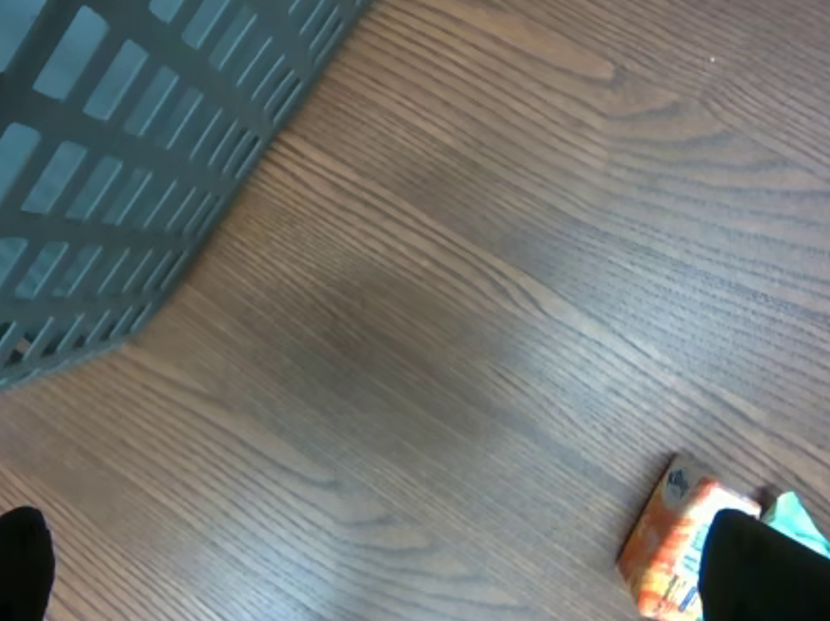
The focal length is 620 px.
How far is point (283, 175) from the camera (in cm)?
37.3
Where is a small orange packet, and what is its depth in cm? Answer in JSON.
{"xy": [661, 551], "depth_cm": 29.8}
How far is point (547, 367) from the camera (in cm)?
35.1
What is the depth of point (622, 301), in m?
0.342
